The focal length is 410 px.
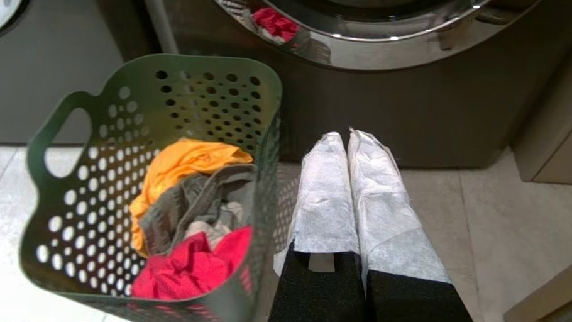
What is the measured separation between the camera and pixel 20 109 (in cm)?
85.9

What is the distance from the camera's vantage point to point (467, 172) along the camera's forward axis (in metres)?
0.886

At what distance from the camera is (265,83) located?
0.672 m

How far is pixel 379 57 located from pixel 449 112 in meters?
0.203

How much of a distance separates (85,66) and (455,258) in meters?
0.787

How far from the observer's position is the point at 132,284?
28.64 inches

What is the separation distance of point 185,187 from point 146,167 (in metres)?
0.086

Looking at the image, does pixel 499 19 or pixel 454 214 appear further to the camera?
pixel 454 214

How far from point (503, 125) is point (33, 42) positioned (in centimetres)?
85.9

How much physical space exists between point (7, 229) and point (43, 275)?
17.81 inches

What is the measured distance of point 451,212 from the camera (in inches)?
32.77

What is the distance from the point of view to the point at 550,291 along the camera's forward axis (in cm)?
56.6

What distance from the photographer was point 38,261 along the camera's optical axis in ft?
1.639

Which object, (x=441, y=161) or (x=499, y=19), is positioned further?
(x=441, y=161)

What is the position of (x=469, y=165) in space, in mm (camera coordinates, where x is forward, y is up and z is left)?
(858, -8, -401)

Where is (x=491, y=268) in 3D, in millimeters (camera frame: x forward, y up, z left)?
(761, -210, -401)

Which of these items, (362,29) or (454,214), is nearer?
(362,29)

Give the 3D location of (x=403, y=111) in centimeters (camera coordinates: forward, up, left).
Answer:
(72.7, 9.3, -21.5)

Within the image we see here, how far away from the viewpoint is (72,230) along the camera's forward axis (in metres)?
0.572

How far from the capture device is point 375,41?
586 mm

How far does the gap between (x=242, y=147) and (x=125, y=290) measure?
32.5cm
